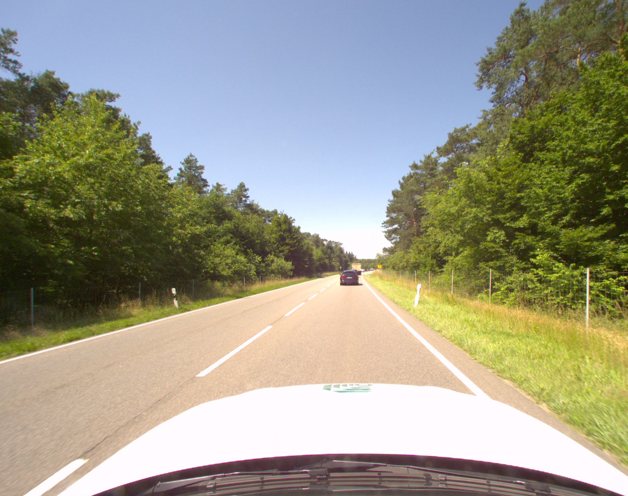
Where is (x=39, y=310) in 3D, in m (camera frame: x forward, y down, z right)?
(13.56, 2.59, -11.12)

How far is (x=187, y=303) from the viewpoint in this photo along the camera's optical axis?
16.2 metres

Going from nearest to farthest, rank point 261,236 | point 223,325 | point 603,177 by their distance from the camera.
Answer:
1. point 223,325
2. point 603,177
3. point 261,236

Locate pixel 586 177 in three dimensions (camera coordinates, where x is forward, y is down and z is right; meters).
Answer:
(10.24, -2.51, 9.81)

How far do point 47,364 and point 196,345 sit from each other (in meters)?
2.29

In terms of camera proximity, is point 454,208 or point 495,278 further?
point 454,208

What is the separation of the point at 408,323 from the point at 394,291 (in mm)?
11140

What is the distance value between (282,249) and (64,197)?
139 feet

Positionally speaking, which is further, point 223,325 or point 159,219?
point 159,219

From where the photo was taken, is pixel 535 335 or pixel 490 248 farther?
pixel 490 248

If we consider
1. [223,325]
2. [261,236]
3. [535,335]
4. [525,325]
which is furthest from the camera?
[261,236]

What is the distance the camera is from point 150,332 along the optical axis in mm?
8034

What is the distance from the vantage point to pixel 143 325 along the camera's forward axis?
941 cm

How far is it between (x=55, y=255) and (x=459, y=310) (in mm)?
15040

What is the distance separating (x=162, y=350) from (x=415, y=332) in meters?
5.39

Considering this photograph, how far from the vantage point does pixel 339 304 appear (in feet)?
43.9

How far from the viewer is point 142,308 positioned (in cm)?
1319

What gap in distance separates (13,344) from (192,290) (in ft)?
44.0

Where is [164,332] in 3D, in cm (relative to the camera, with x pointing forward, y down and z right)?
(804, 214, -373)

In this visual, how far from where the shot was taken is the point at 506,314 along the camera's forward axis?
7479 mm

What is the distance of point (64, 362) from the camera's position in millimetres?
5682

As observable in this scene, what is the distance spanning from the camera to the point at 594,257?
1080 centimetres

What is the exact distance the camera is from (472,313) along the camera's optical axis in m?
9.18
